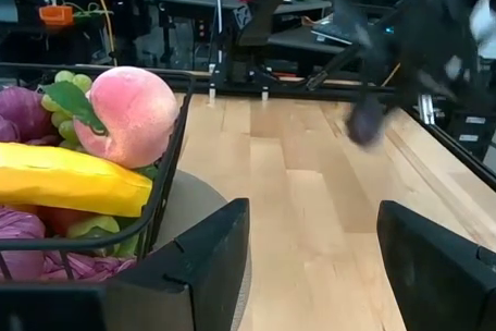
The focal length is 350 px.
Seen from the gripper's frame, the fingertips reach the peach by moving 122 mm left, 6 mm up and 159 mm forward.
